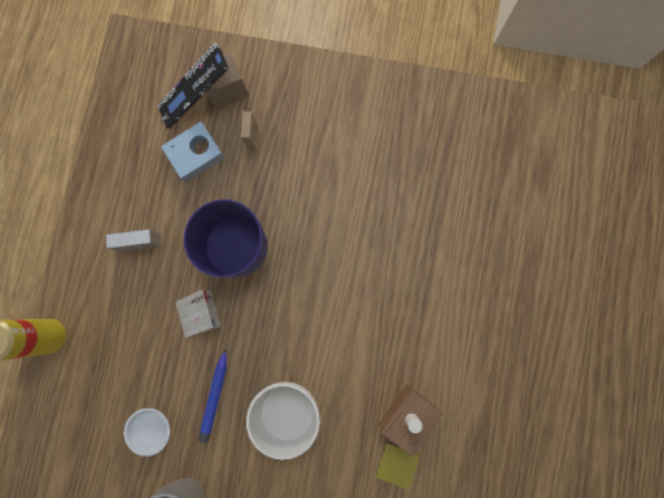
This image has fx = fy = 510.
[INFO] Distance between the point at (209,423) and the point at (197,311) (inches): 6 inches
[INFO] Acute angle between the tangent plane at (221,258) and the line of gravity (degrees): 89°
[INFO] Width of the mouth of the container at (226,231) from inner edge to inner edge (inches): 4 inches
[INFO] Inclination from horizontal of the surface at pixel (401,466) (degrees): 0°
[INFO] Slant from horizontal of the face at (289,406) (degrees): 0°
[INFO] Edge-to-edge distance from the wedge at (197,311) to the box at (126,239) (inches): 4 inches
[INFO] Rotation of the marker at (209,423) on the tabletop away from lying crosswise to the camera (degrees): 77°
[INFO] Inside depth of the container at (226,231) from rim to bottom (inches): 4 inches
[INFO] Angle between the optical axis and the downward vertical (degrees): 7°
